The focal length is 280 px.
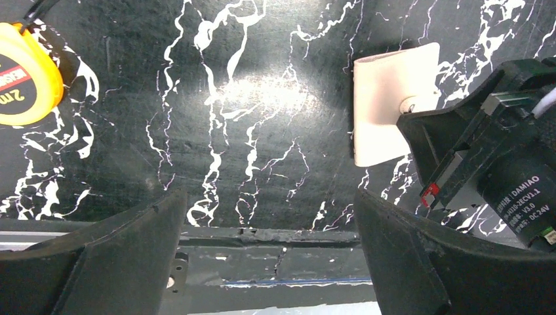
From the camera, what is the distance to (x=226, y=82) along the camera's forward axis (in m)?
0.225

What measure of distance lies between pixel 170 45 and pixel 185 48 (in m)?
0.010

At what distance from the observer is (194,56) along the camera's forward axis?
0.689 feet

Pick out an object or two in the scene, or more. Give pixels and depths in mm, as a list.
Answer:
- yellow tape measure (23,72): 173 mm

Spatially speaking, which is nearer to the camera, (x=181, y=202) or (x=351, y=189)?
(x=181, y=202)

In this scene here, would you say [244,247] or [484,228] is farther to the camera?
[484,228]

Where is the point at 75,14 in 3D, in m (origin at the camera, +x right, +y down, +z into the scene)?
(-0.127, -0.094, 0.180)

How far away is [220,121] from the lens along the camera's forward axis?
0.241 meters

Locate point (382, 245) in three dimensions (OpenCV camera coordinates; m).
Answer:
(0.044, 0.034, 0.113)

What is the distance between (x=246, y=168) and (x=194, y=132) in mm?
60

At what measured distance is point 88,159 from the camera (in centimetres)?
23.2

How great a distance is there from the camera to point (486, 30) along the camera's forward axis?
0.253m

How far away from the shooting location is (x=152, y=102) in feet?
0.722

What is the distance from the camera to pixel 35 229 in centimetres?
25.5

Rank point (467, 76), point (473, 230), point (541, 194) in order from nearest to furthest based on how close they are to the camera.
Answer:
point (541, 194)
point (467, 76)
point (473, 230)

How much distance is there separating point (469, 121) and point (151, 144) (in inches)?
9.15

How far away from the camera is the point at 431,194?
189 mm

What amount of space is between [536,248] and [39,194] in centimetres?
34.2
